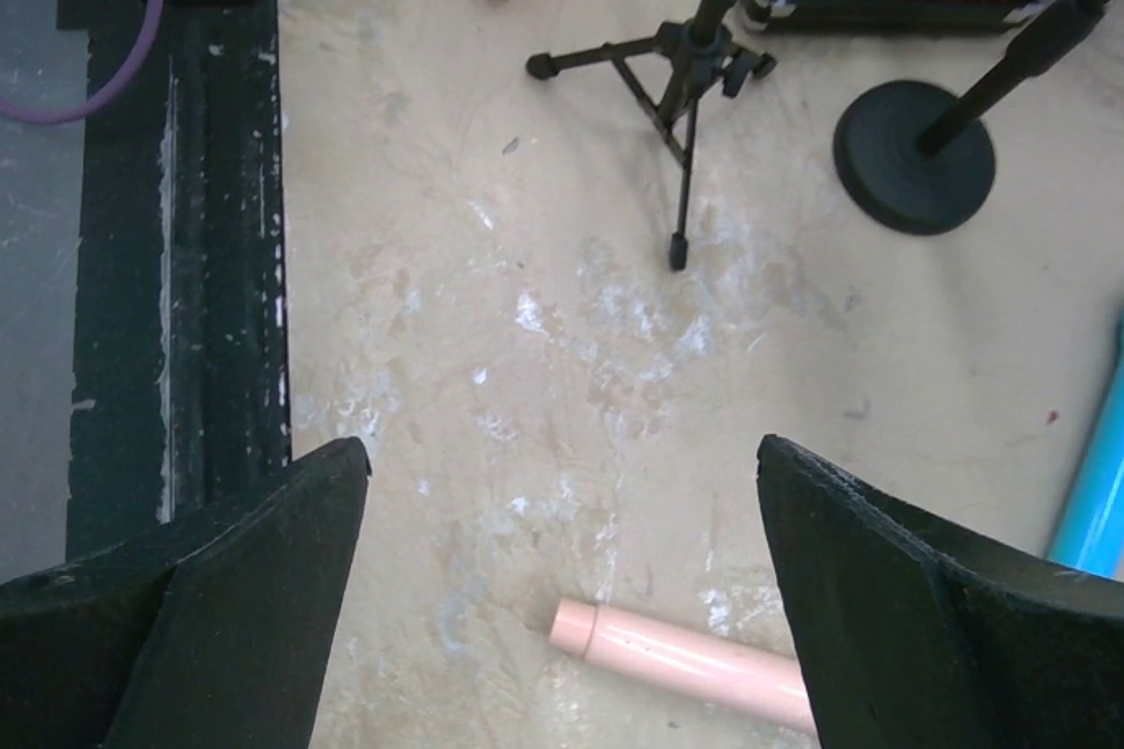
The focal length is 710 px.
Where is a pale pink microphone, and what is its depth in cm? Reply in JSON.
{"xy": [656, 651], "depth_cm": 36.1}
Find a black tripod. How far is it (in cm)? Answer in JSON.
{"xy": [694, 43], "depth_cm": 36.8}
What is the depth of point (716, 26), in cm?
35.3
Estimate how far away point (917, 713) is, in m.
0.087
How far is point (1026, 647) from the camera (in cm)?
6.8
